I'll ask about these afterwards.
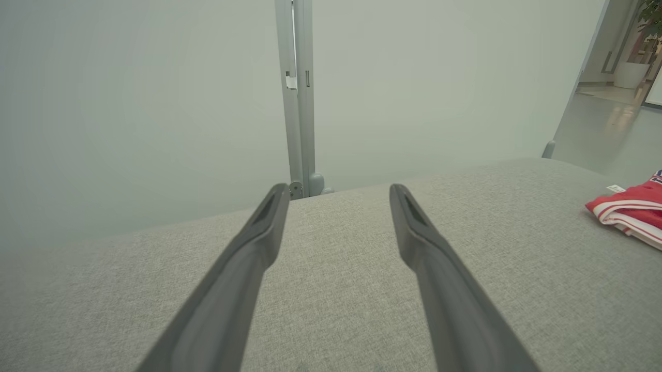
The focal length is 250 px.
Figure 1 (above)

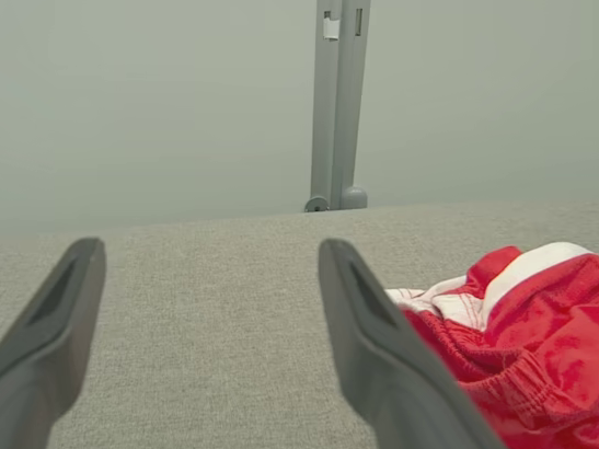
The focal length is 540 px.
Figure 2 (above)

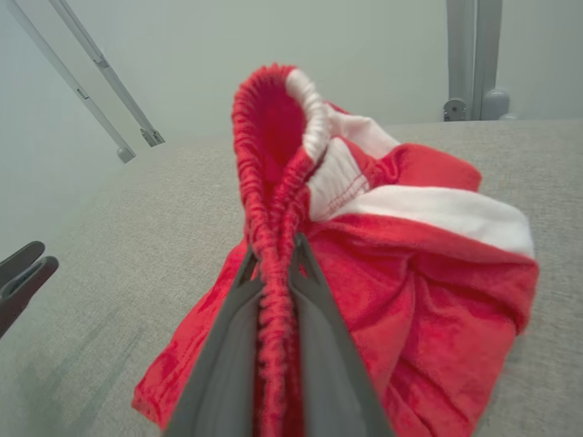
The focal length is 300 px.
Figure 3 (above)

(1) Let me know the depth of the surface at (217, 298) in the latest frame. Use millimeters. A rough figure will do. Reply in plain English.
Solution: Depth: 212 millimeters.
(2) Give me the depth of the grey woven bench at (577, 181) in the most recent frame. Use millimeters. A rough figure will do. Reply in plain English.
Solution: The depth is 204 millimeters.
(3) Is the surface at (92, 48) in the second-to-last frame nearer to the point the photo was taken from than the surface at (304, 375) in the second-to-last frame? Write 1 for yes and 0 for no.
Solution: 0
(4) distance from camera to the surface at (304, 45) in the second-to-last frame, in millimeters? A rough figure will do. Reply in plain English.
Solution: Looks like 720 millimeters.
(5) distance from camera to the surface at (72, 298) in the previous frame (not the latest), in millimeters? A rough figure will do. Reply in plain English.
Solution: 82 millimeters or so.
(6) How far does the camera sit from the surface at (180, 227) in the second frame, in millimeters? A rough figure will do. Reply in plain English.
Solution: Somewhere near 479 millimeters.
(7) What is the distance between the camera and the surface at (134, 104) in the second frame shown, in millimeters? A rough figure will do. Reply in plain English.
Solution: It's 700 millimeters away.
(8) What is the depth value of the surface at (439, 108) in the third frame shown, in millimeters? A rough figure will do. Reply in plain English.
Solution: Approximately 574 millimeters.
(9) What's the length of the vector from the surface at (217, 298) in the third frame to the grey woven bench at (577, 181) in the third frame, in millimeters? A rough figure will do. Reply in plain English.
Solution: About 255 millimeters, straight-line.
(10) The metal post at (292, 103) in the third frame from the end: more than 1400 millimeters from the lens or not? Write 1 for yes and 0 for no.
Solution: 0
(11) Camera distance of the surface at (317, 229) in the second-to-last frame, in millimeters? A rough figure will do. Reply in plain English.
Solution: Its depth is about 479 millimeters.
